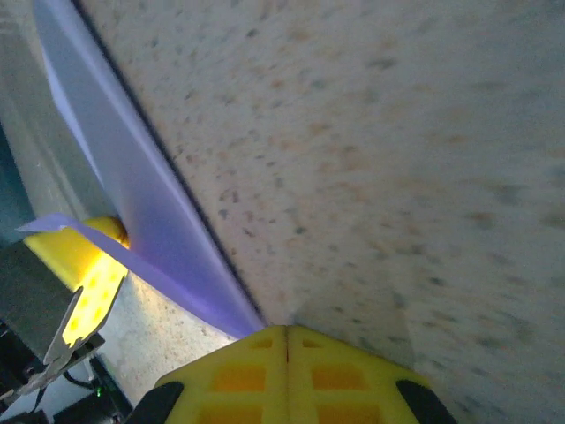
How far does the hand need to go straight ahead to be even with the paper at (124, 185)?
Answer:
Around 3.2 inches
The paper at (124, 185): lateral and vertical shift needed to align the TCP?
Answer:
3.0 inches left / 0.5 inches up
